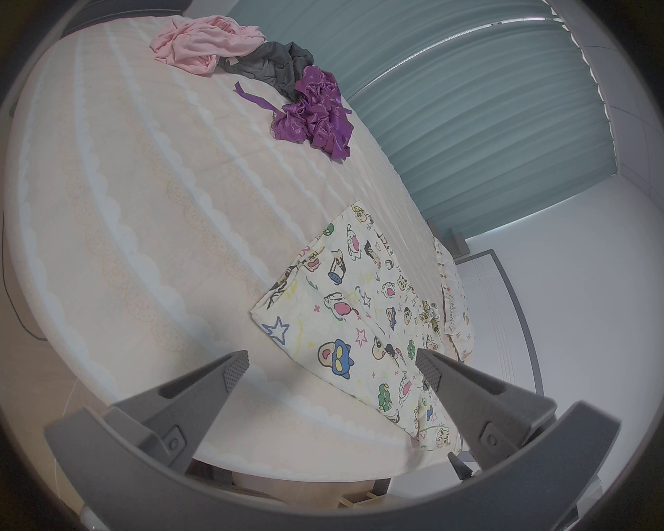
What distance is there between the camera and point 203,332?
4.35 inches

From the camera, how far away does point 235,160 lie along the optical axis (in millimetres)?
181

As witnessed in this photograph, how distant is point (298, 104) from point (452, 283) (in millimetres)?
1046

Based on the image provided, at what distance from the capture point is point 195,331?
10.6 cm

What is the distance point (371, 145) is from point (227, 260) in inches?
38.64

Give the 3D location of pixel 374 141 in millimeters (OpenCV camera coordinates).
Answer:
(267, -762, 942)

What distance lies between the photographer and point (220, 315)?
0.124 meters

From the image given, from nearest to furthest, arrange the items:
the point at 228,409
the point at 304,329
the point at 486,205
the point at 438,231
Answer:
the point at 228,409, the point at 304,329, the point at 486,205, the point at 438,231

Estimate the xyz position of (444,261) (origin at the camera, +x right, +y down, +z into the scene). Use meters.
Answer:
(0.721, -0.025, 1.013)

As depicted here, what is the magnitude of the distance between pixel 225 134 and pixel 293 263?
19.2 centimetres

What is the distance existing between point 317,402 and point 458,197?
1804mm

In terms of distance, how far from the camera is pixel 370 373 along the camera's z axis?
0.708 ft

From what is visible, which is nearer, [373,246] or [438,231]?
[373,246]

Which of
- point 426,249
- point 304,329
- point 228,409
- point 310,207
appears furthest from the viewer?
point 426,249

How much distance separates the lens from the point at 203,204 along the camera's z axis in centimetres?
13.9

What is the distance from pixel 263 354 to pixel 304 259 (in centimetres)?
11.2

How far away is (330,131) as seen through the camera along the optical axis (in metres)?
0.322

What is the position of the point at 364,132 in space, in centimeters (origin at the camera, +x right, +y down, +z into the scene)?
(19.2, -74.4, 84.8)

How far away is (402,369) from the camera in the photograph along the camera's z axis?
27.3 centimetres

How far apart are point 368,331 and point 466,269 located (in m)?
1.496

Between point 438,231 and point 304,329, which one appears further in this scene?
point 438,231

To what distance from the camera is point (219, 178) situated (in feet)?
0.521

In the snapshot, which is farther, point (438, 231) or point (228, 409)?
point (438, 231)
